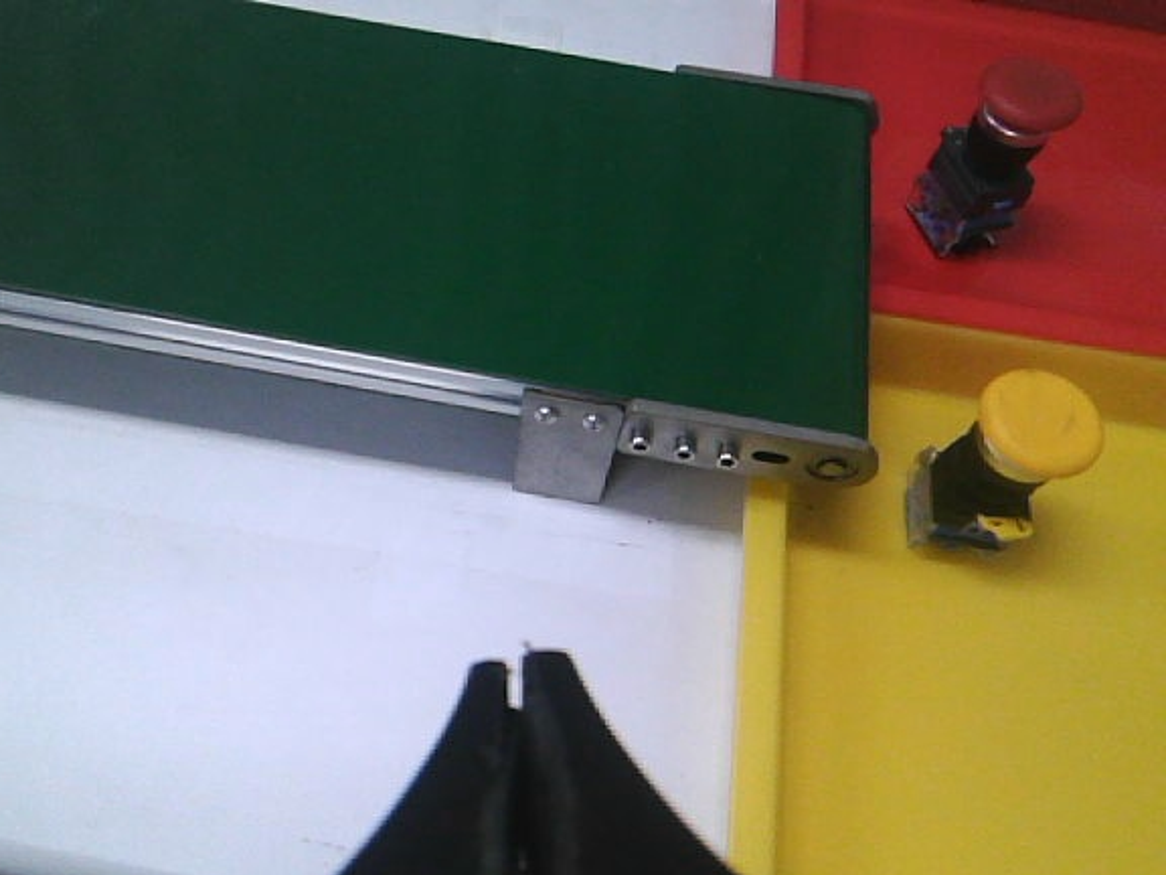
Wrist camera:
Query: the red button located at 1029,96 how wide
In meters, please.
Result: 0.036
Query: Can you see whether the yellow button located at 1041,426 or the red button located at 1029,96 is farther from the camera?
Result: red button
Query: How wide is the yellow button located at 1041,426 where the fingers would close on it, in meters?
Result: 0.036
